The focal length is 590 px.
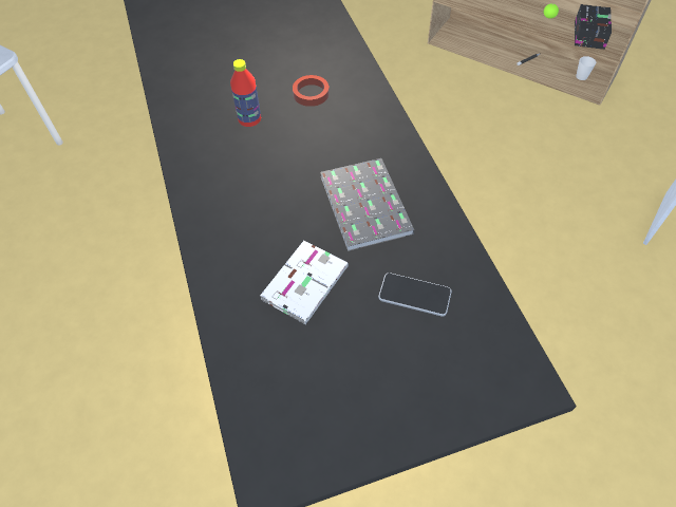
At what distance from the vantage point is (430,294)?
1285mm

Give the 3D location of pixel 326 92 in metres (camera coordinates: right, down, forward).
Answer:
(-0.031, -0.445, 1.630)

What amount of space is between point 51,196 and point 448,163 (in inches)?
65.50

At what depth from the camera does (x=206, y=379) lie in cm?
198.1

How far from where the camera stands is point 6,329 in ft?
6.891

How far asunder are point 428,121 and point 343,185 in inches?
52.39

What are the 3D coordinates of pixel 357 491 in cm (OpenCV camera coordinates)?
(5.9, 71.7, 177.4)

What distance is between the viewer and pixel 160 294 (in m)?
2.170

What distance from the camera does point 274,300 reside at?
1274mm

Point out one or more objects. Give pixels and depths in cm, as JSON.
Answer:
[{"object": "phone", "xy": [415, 294], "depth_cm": 128.5}, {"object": "bottle", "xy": [245, 95], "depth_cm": 150.5}, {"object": "book", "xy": [365, 204], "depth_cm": 141.3}]

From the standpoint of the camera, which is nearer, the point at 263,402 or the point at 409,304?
the point at 263,402

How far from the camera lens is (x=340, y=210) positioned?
4.606 ft

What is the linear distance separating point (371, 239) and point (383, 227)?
0.147 feet

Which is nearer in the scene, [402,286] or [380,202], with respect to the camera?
[402,286]

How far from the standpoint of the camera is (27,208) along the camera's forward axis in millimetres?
2406

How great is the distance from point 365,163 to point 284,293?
1.372 feet

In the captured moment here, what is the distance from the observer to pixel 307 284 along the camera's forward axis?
4.248 feet
